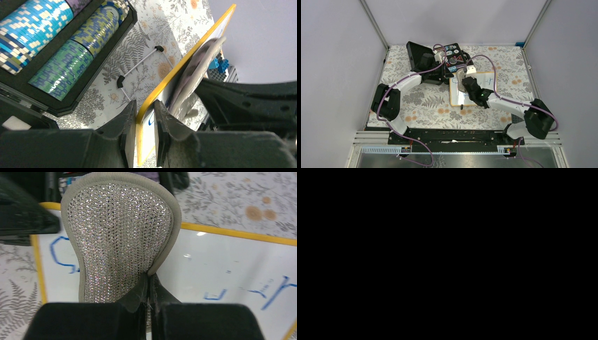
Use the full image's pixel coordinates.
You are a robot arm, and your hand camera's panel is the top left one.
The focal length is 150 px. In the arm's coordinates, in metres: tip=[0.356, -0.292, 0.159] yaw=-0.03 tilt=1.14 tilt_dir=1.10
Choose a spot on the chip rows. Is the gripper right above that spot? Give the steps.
Chip rows: pixel (62, 68)
Spot straight below the gripper: (90, 102)
Offset right in the picture ≈ -0.059 m
Offset up in the picture ≈ 0.040 m
Picture right, in the arm's axes = (cos(yaw), sin(yaw)) = (cos(-0.03), sin(-0.03)) = (1.000, -0.030)
Picture up, in the arm's axes = (-sin(yaw), cos(yaw)) = (0.030, 1.000)
Move = offset right × picture right + offset up × picture up = -0.059 × (1.000, -0.030) + 0.040 × (0.030, 1.000) = (-0.058, 0.042) m
New position = tip + move = (0.356, -0.292) + (-0.058, 0.042) = (0.298, -0.250) m
Distance to move = √((-0.058)² + 0.042²) = 0.072 m
Lined up (within 0.02 m)? 0.072 ≥ 0.02, so no
